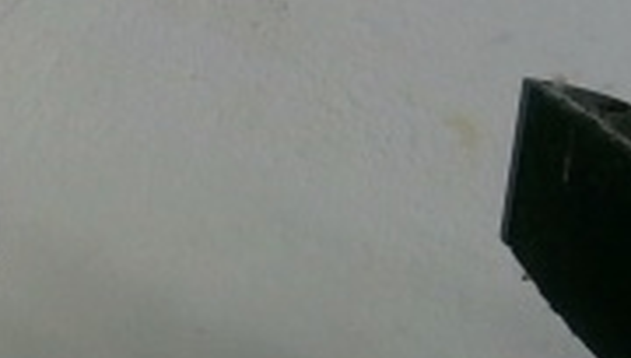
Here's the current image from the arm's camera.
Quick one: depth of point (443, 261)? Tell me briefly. It's 165 mm away.
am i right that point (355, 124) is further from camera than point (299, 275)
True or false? True.
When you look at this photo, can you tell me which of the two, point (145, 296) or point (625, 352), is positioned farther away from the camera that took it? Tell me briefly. The farther one is point (145, 296).
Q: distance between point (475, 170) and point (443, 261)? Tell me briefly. They're about 25 mm apart.
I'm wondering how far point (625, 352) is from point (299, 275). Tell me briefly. My estimate is 80 mm.
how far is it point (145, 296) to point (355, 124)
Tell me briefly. Close to 65 mm.
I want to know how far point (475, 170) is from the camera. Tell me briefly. I'd estimate 179 mm.
